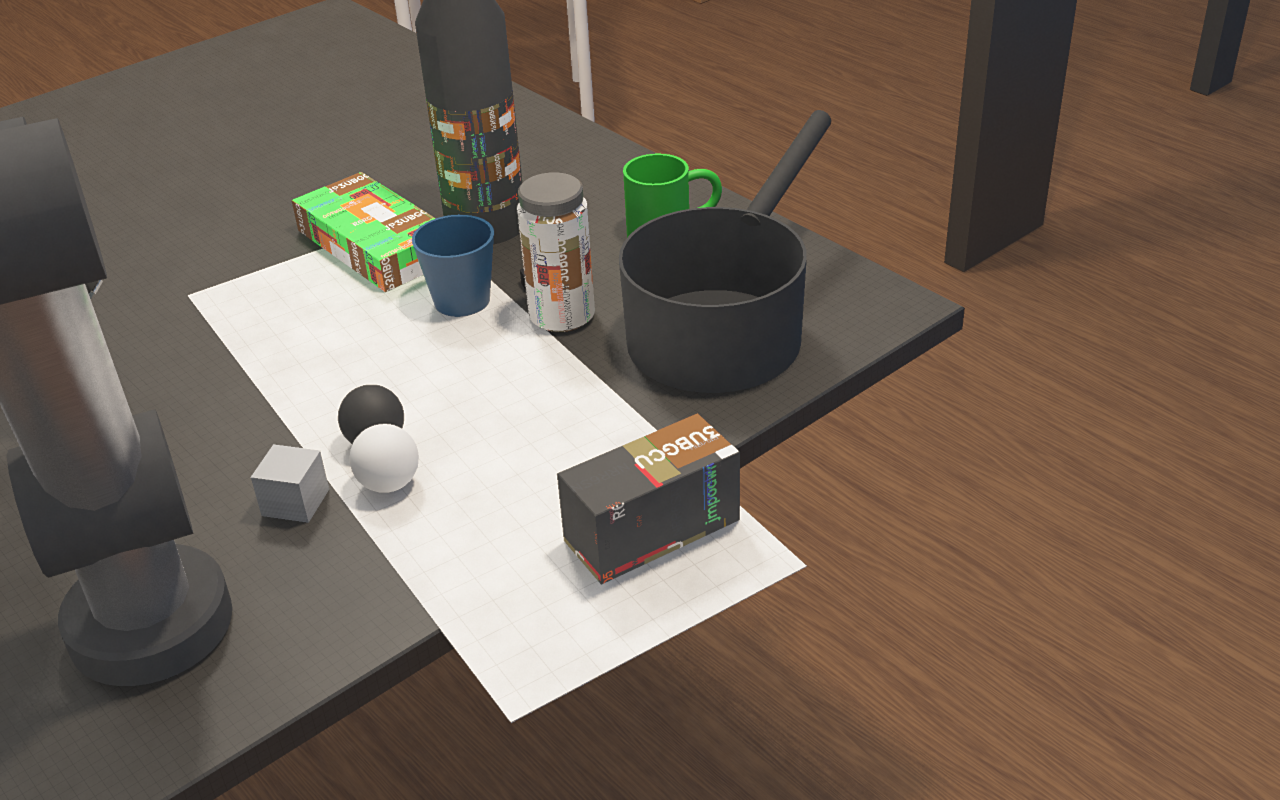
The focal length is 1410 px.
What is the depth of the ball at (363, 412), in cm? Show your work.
Physical span ≈ 5.3 cm
Edge pixels: (338, 421), (399, 401)
Apparent span = √((399 - 338)² + (421 - 401)²) = 64 px
Depth = focal length × physical span / apparent span = 1410 × 5.3 / 64 = 116.8 cm
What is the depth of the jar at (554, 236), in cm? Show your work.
Physical span ≈ 15.0 cm
Edge pixels: (548, 173), (564, 331)
Apparent span = √((564 - 548)² + (331 - 173)²) = 159 px
Depth = focal length × physical span / apparent span = 1410 × 15.0 / 159 = 133.0 cm
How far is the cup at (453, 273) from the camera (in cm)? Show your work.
Physical span ≈ 10.2 cm
Edge pixels: (453, 215), (453, 316)
Apparent span = 316 - 215 = 101 px
Depth = focal length × physical span / apparent span = 1410 × 10.2 / 101 = 142.4 cm
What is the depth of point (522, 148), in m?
1.66
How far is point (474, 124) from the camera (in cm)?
140.5
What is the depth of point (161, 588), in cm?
101.5
